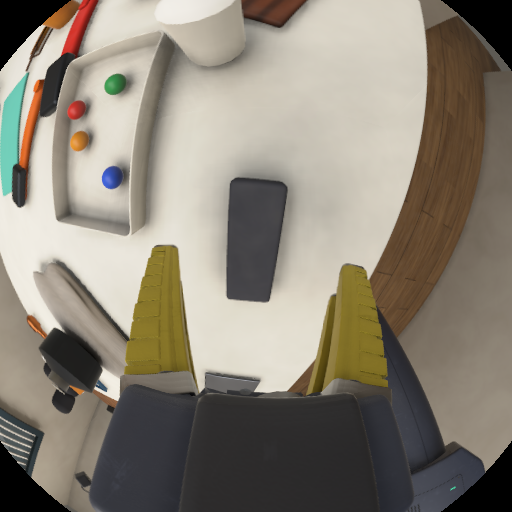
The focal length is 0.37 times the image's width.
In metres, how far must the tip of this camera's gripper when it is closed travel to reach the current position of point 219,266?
0.087

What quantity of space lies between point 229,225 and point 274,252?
49 millimetres

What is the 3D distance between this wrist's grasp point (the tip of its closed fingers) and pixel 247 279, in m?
0.049

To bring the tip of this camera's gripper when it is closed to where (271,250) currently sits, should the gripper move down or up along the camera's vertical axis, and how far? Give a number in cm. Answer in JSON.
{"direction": "up", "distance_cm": 2.2}

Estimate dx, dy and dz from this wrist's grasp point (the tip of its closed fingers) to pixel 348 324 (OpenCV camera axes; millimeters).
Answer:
(42, 16, -66)

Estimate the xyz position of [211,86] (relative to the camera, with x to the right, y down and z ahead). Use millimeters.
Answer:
(-42, -161, 127)

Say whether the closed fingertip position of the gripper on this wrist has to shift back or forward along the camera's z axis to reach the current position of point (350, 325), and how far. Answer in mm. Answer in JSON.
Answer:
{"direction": "back", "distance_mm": 67}

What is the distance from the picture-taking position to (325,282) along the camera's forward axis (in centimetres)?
22.9

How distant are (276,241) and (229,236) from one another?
0.043 m

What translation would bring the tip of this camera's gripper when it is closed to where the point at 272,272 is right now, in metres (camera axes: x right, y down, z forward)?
(0.014, 0.000, 0.044)

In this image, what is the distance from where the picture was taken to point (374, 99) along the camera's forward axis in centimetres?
12.3

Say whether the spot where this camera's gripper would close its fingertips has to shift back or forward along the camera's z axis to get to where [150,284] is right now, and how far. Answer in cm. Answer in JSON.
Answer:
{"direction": "back", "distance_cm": 5.9}

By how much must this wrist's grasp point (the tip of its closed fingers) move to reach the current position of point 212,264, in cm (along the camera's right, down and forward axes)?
(-5.3, -0.7, 7.3)

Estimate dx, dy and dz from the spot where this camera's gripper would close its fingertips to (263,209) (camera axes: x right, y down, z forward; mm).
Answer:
(4, -57, 13)

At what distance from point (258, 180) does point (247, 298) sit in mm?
123

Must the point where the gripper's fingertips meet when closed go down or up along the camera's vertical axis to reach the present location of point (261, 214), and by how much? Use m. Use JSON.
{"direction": "up", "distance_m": 0.053}

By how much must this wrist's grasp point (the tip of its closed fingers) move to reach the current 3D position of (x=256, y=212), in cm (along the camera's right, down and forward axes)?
(-0.2, -5.4, 1.5)

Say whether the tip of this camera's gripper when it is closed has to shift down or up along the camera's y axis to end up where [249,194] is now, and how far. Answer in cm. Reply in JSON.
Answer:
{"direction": "up", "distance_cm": 6.8}

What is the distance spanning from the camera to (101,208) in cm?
18.0

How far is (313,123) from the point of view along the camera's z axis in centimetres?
14.4
